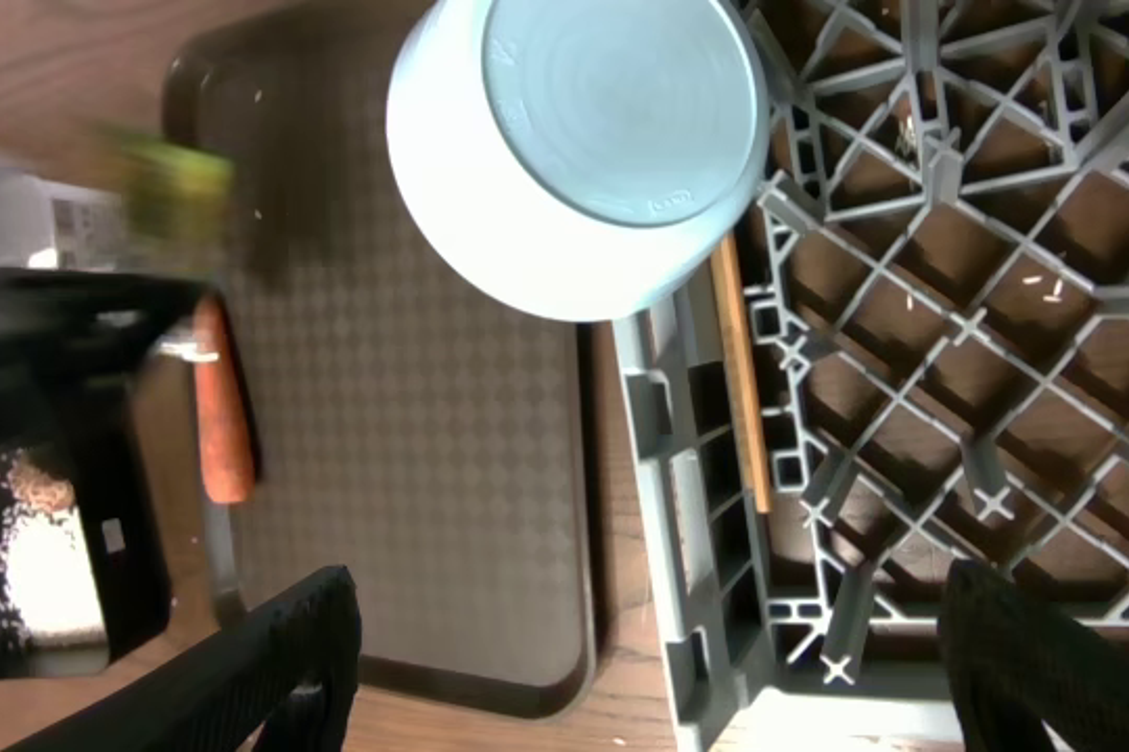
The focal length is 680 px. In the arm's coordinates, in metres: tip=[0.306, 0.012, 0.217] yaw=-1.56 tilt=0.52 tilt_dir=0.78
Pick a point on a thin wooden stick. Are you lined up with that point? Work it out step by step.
Thin wooden stick: at (736, 341)
Going straight down, the gripper lands at: (841, 420)
Error right in the picture: about -0.041 m
Error up in the picture: about 0.035 m
Picture right, in the arm's axes = (cos(yaw), sin(yaw)) = (cos(-1.56), sin(-1.56)) = (0.011, -1.000)
Picture up, in the arm's axes = (-sin(yaw), cos(yaw)) = (1.000, 0.011)
Move = error right * picture right + error up * picture up = -0.041 * (0.011, -1.000) + 0.035 * (1.000, 0.011) = (0.035, 0.041) m
Goal = tip + move = (0.306, 0.012) + (0.035, 0.041) = (0.341, 0.053) m
Distance to move = sqrt(0.035^2 + 0.041^2) = 0.054 m
Lined up (within 0.02 m)? 0.054 >= 0.02, so no
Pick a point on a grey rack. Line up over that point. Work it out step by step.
Grey rack: at (762, 629)
Going straight down, the gripper lands at: (841, 420)
Error right in the picture: about -0.030 m
Error up in the picture: about -0.095 m
Picture right, in the arm's axes = (cos(yaw), sin(yaw)) = (cos(-1.56), sin(-1.56)) = (0.011, -1.000)
Picture up, in the arm's axes = (-sin(yaw), cos(yaw)) = (1.000, 0.011)
Move = error right * picture right + error up * picture up = -0.030 * (0.011, -1.000) + (-0.095) * (1.000, 0.011) = (-0.095, 0.029) m
Goal = tip + move = (0.306, 0.012) + (-0.095, 0.029) = (0.211, 0.041) m
Distance to move = sqrt((-0.095)^2 + 0.029^2) = 0.099 m
Lined up before the move (within 0.02 m)? 0.099 >= 0.02, so no
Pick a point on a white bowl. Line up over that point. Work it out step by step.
White bowl: at (580, 105)
Going straight down, the gripper lands at: (841, 420)
Error right in the picture: about -0.051 m
Error up in the picture: about 0.100 m
Picture right, in the arm's axes = (cos(yaw), sin(yaw)) = (cos(-1.56), sin(-1.56)) = (0.011, -1.000)
Picture up, in the arm's axes = (-sin(yaw), cos(yaw)) = (1.000, 0.011)
Move = error right * picture right + error up * picture up = -0.051 * (0.011, -1.000) + 0.100 * (1.000, 0.011) = (0.099, 0.052) m
Goal = tip + move = (0.306, 0.012) + (0.099, 0.052) = (0.405, 0.064) m
Distance to move = sqrt(0.099^2 + 0.052^2) = 0.112 m
Lined up before the move (within 0.02 m)? 0.112 >= 0.02, so no
